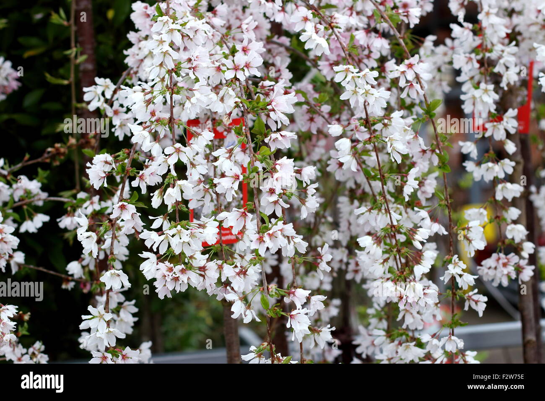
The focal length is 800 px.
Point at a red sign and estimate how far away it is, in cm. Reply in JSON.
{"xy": [245, 186], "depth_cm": 129.5}
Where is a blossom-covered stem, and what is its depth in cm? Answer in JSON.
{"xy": [257, 213], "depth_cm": 109.3}
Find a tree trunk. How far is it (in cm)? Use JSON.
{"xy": [530, 288], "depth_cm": 156.3}
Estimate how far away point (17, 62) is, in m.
1.749
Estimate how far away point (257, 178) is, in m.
1.112
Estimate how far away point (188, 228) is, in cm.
108.6
